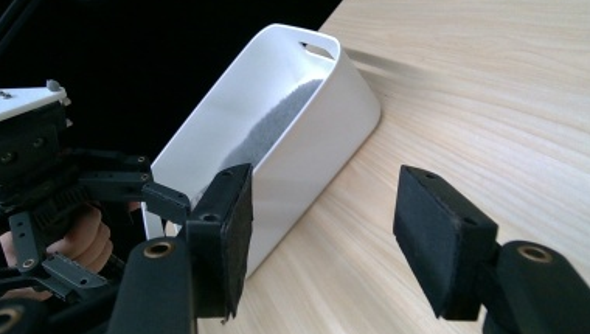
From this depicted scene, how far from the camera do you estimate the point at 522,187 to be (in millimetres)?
237

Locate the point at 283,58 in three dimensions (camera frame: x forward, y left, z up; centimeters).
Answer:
(44.5, 1.6, 14.4)

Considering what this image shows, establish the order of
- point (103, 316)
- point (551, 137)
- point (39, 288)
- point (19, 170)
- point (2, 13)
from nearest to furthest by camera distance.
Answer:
point (103, 316), point (39, 288), point (19, 170), point (551, 137), point (2, 13)

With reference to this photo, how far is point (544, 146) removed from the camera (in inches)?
9.48

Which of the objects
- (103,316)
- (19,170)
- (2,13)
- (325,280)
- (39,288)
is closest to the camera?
(103,316)

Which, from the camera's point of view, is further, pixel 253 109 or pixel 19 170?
pixel 253 109

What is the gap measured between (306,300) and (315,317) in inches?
0.73

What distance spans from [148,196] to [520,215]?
251mm

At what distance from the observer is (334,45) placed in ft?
1.04

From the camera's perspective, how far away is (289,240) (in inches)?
14.03

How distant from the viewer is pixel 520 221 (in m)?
0.23

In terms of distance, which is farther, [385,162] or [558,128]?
[385,162]

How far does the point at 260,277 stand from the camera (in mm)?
357

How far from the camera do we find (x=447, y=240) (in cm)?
7.3

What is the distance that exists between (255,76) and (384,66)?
16.7 centimetres

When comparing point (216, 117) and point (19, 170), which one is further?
point (216, 117)

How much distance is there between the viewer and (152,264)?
6.2cm

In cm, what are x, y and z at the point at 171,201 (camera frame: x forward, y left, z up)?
(21.3, 7.8, -2.2)

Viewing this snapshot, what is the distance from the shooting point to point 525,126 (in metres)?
0.26

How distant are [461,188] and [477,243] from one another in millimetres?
217

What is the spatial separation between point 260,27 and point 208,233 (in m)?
1.06

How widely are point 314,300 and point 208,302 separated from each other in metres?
0.25

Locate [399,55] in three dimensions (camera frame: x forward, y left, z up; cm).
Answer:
(38.7, -12.0, 12.9)
